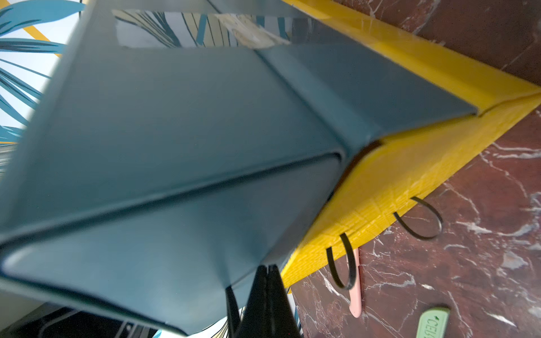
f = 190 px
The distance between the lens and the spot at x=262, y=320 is 6.2 cm.
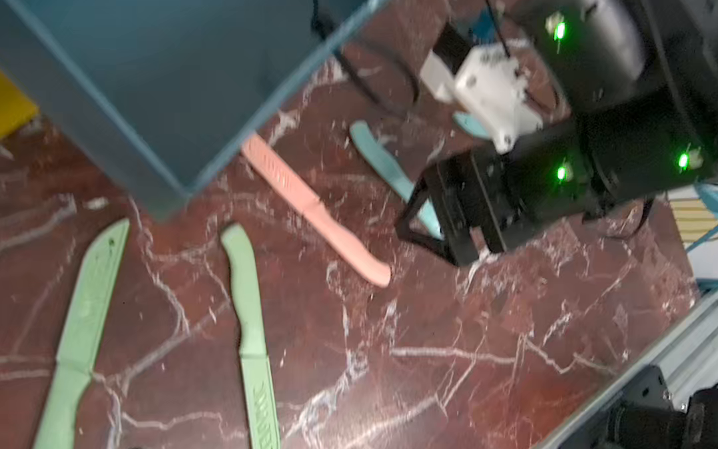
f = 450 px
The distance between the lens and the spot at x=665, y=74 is 18.6 cm.
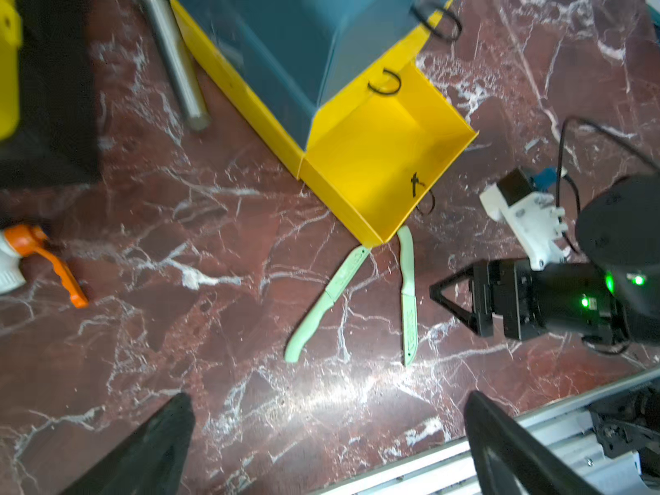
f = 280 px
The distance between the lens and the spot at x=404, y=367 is 36.2 cm.
